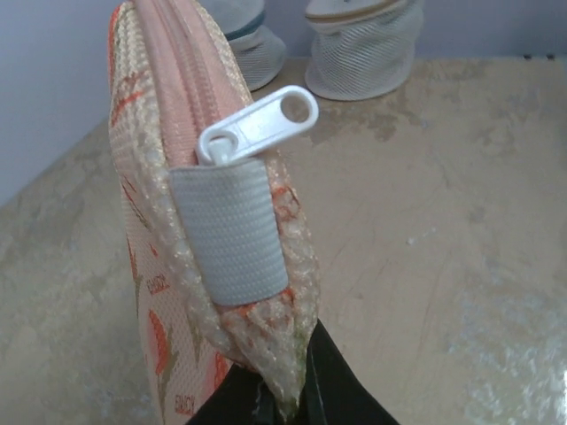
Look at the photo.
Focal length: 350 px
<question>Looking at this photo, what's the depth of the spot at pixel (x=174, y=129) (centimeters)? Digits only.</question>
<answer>6.9</answer>
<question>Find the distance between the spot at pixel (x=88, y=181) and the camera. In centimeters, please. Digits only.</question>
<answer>50.3</answer>
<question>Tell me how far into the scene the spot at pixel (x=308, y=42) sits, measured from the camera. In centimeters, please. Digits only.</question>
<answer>69.0</answer>
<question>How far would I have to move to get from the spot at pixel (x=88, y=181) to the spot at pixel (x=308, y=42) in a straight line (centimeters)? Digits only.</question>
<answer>48.5</answer>
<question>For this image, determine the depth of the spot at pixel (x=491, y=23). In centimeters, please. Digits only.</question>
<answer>55.3</answer>
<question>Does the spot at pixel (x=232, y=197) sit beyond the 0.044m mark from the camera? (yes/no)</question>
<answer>Yes</answer>
